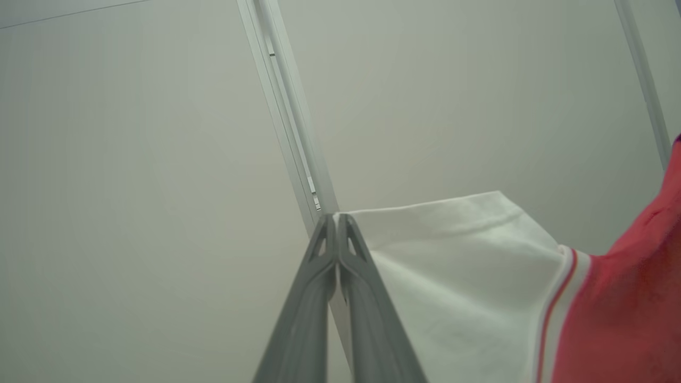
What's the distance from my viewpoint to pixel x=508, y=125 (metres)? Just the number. 0.614
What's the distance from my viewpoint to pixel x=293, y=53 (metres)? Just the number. 0.503
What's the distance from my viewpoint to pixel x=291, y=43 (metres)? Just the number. 0.502
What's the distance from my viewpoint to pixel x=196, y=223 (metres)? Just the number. 0.453
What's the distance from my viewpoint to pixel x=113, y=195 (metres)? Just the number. 0.424
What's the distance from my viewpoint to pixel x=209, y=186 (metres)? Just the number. 0.460
